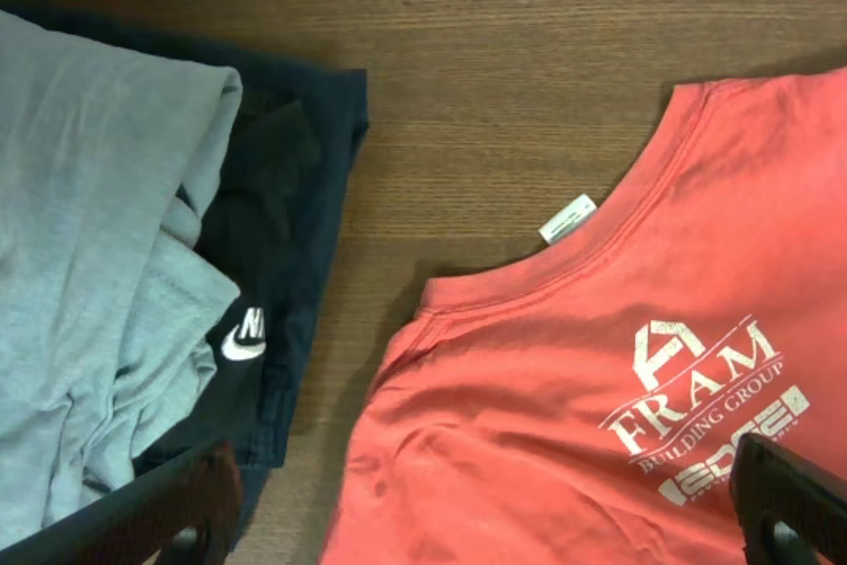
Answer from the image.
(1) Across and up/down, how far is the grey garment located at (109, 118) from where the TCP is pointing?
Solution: left 0.147 metres / up 0.043 metres
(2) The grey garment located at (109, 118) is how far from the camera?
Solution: approximately 0.196 metres
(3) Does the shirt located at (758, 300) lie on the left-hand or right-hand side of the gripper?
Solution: right
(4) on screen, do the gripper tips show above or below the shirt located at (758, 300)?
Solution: below
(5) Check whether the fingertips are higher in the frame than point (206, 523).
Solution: yes
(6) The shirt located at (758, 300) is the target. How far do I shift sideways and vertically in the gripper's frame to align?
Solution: right 0.150 metres / down 0.060 metres
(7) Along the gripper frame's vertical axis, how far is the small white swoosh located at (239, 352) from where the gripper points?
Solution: down 0.060 metres
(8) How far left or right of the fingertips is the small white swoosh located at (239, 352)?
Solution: left 0.115 metres
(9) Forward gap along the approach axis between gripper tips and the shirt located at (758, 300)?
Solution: approximately 0.177 metres
